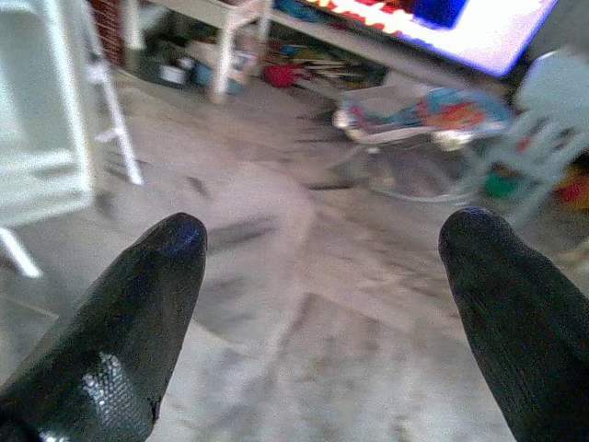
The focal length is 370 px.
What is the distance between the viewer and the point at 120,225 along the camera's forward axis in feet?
3.373

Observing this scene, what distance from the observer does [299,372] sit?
874 mm

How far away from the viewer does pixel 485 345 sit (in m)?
0.082

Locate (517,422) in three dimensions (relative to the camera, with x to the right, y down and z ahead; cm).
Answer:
(4.3, 4.0, 7.2)

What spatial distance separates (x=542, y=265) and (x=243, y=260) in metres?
1.003

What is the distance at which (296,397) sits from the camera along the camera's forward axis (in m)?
0.837

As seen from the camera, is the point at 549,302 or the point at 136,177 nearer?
the point at 549,302

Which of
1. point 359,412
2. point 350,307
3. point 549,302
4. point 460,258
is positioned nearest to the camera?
point 549,302

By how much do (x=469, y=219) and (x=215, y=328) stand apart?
87.4 centimetres

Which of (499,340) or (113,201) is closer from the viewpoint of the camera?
(499,340)

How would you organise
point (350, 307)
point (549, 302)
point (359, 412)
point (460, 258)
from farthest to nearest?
1. point (350, 307)
2. point (359, 412)
3. point (460, 258)
4. point (549, 302)

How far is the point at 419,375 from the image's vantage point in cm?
94.1

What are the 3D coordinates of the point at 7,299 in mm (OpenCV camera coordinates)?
(-646, 187, 836)

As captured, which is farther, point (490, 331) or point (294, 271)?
point (294, 271)

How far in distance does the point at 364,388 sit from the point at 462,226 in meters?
0.893

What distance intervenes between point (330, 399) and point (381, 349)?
0.195 meters

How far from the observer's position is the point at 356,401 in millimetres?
860

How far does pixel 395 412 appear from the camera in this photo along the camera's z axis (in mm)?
863

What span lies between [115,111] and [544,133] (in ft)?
4.584

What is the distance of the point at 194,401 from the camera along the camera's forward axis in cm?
78.2

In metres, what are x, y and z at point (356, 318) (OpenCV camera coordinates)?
(0.165, 0.276, 1.012)

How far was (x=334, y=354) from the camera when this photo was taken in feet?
3.030

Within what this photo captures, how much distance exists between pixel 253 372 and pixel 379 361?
32.0 cm
